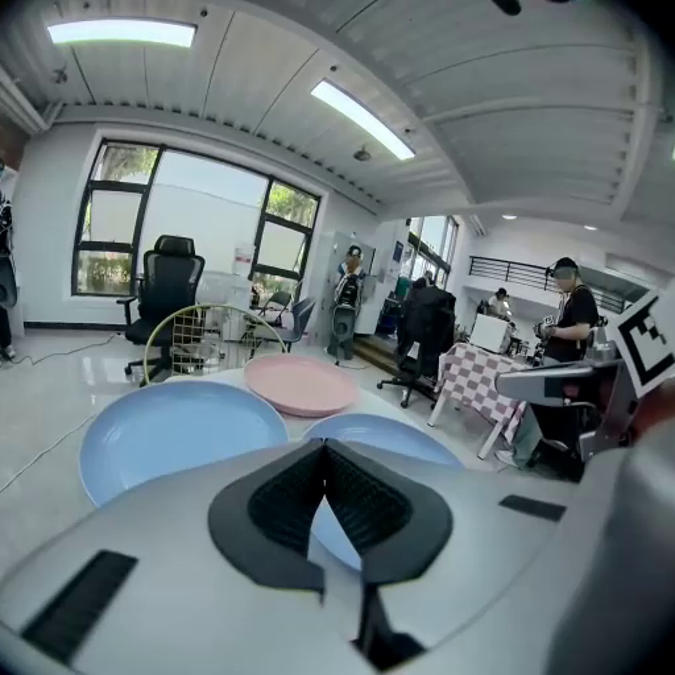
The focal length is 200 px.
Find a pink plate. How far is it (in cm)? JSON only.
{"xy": [305, 388], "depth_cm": 43.3}
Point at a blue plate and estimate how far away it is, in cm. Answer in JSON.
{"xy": [161, 430], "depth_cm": 21.7}
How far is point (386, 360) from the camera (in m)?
2.832
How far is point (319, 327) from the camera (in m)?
3.088
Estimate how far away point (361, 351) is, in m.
3.088
